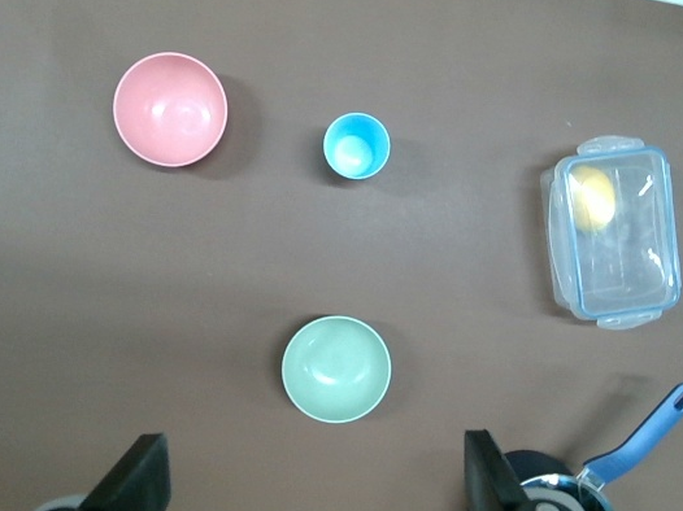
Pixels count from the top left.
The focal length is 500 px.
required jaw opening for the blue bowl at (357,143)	8.2 cm
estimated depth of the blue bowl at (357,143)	64.6 cm
